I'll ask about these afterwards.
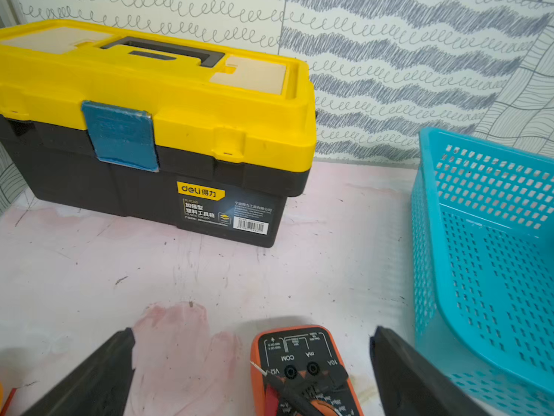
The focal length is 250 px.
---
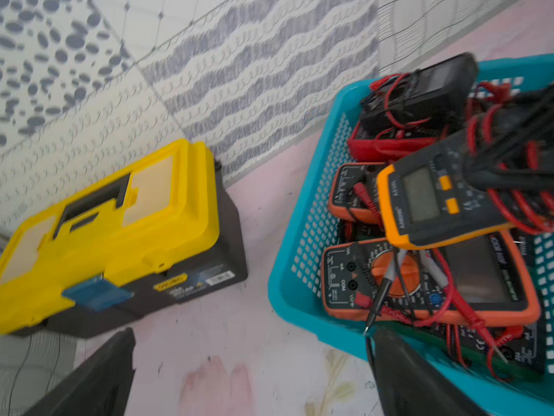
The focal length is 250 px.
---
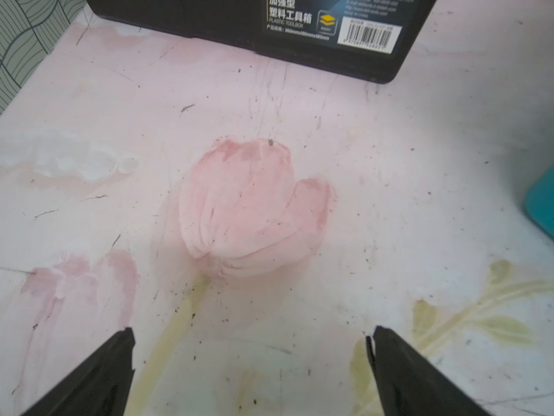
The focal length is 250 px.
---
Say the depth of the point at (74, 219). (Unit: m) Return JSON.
{"answer_m": 0.171}
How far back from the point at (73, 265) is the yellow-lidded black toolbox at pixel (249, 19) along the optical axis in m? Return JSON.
{"answer_m": 0.055}
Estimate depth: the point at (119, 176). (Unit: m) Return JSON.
{"answer_m": 0.186}
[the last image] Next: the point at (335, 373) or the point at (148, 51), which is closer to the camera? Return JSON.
{"answer": "point at (335, 373)"}
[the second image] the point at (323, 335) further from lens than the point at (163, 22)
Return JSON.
{"answer": false}
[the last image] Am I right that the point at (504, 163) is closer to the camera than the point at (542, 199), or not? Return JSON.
{"answer": false}
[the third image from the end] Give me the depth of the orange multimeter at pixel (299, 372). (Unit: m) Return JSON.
{"answer_m": 0.207}
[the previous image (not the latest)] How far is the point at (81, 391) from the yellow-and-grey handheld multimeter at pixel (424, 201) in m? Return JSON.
{"answer_m": 0.207}
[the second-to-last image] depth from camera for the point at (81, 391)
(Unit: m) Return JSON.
{"answer_m": 0.063}
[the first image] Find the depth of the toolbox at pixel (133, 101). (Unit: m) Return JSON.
{"answer_m": 0.210}
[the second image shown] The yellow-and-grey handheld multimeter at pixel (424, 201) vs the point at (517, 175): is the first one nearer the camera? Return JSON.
{"answer": false}
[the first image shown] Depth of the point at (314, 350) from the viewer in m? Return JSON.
{"answer_m": 0.221}
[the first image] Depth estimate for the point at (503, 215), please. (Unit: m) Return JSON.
{"answer_m": 0.426}
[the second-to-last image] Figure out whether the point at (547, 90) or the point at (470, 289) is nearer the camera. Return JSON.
{"answer": "point at (547, 90)"}
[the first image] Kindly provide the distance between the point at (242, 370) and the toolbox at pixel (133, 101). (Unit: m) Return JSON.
{"answer_m": 0.247}
